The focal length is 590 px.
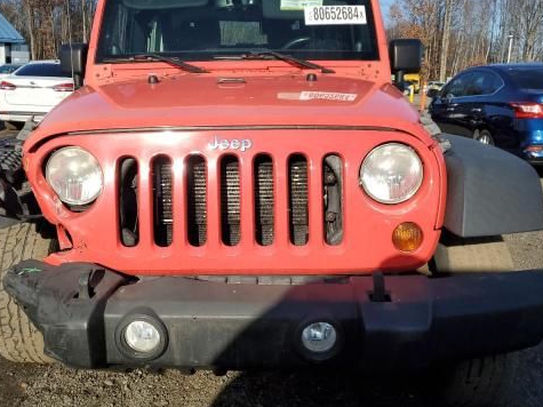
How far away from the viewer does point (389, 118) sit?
2.17m

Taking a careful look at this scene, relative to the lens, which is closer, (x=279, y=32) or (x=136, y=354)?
(x=136, y=354)

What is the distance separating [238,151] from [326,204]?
0.41 m

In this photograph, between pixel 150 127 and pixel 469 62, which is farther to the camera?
pixel 469 62

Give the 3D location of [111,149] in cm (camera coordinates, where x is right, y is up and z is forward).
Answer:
(-58, 20, 213)

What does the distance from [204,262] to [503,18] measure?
172ft

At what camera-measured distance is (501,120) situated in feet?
26.0

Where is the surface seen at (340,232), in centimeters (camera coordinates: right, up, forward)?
(26, -11, 224)

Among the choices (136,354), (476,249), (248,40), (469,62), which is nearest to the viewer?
(136,354)

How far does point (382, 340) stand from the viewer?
189 centimetres

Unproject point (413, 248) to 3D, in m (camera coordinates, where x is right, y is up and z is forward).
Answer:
(0.52, -0.17, 2.21)

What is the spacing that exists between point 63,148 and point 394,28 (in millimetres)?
44650

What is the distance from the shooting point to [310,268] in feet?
7.12

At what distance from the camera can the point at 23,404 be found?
2617mm

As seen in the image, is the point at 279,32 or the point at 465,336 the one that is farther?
the point at 279,32

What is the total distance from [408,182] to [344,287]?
46 cm

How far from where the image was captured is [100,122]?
214cm

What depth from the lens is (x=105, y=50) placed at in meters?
3.53

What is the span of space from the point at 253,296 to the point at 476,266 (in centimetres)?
96

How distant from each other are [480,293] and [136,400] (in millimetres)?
1598

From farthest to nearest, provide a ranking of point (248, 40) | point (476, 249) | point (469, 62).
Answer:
point (469, 62), point (248, 40), point (476, 249)

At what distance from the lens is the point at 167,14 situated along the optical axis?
360cm

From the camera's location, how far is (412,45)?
3.59 m
